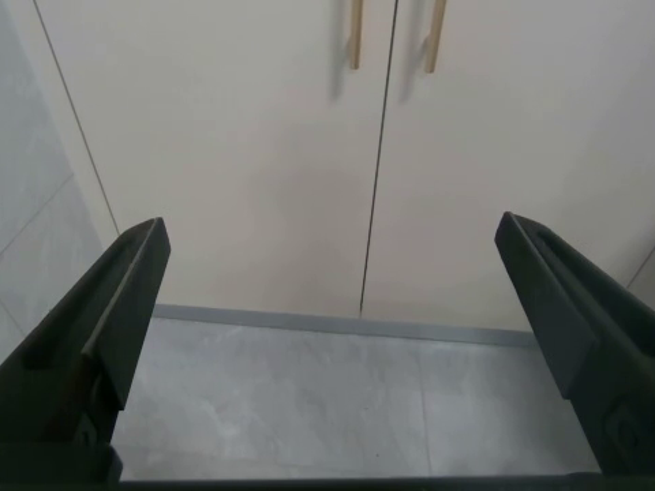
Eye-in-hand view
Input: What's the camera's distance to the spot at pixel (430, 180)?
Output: Approx. 23.9 in.
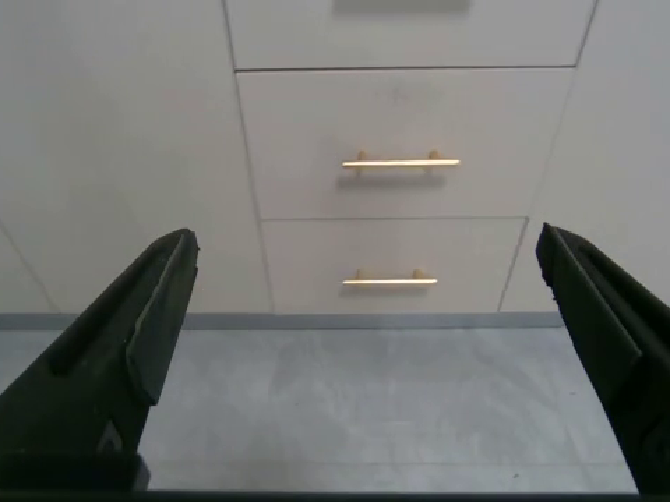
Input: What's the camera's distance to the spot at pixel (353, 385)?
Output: Approx. 32.2 in.
